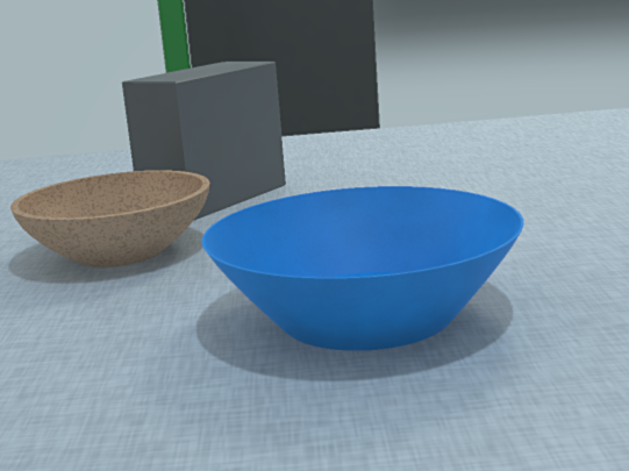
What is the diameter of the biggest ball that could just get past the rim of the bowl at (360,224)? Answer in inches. Approx. 4.9 in
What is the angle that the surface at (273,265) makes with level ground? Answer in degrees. Approx. 52°
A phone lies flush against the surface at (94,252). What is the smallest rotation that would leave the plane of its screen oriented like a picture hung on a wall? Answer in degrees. Approx. 47°
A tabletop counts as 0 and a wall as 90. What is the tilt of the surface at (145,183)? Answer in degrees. Approx. 67°
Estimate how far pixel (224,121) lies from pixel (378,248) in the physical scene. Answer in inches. Approx. 7.0 in
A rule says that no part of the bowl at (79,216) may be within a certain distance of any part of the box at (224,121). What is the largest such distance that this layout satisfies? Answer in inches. Approx. 0.4 in
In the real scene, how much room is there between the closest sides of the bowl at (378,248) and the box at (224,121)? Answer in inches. Approx. 5.1 in
